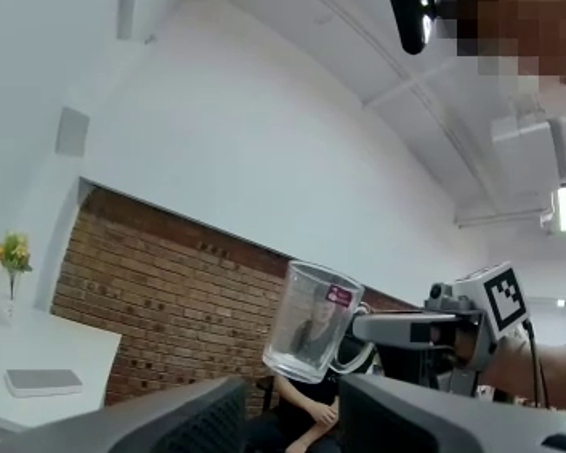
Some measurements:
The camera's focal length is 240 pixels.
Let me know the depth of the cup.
Around 0.20 metres
